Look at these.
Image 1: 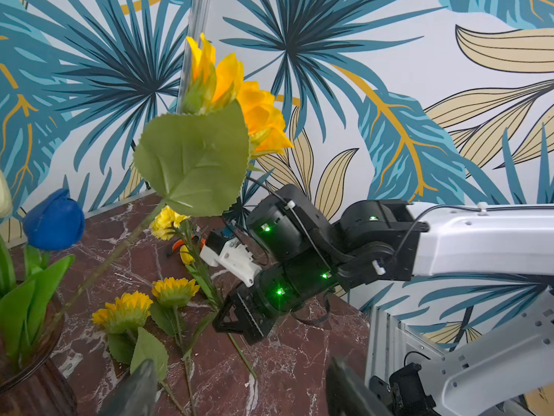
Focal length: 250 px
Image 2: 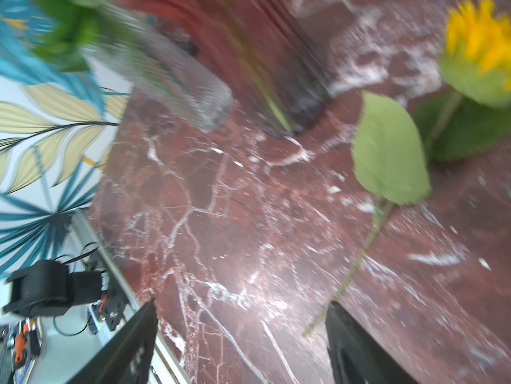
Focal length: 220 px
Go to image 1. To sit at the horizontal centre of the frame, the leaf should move right.
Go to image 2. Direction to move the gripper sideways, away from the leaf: left.
